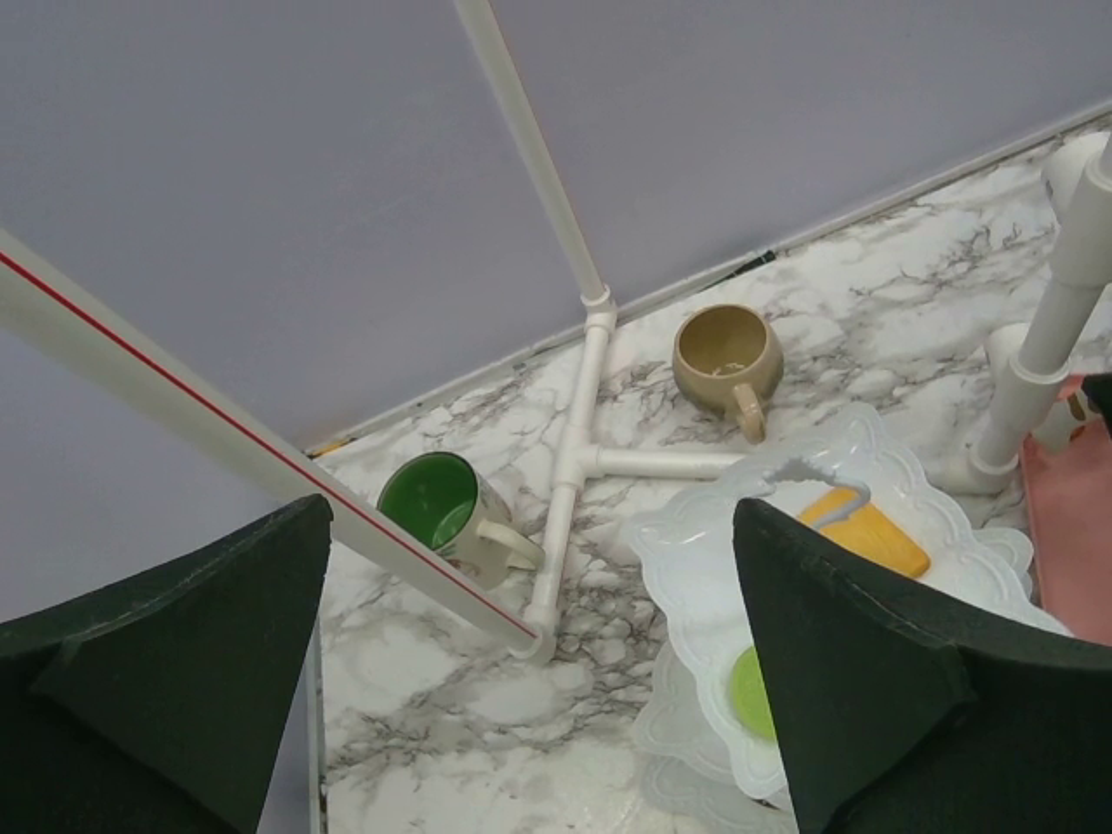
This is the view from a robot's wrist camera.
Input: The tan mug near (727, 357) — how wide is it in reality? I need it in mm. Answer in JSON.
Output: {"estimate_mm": 102}
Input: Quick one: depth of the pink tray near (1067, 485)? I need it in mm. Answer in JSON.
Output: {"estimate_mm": 543}
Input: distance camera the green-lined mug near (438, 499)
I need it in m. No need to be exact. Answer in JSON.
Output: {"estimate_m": 0.66}
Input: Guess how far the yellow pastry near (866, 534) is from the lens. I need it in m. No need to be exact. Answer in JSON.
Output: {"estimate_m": 0.32}
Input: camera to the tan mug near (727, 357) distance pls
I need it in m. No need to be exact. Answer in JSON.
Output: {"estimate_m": 0.67}
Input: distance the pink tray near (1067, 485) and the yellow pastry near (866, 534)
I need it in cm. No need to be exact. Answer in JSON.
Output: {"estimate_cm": 34}
